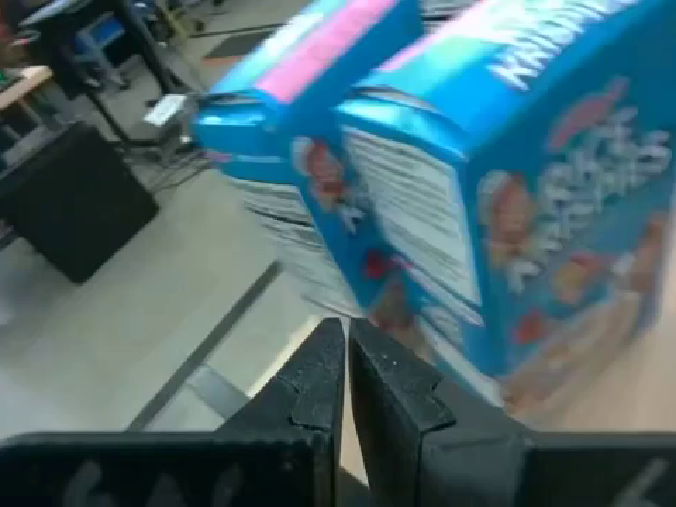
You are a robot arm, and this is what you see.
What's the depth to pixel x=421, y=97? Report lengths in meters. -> The depth is 0.092 meters.
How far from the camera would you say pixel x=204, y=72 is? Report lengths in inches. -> It's 130.5 inches away.
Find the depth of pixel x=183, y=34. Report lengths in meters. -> 3.732 meters.
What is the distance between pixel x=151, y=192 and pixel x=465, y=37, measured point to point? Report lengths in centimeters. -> ~272.2 centimeters
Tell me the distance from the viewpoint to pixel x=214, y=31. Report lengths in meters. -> Roughly 3.808 meters.
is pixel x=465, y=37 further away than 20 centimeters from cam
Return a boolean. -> false
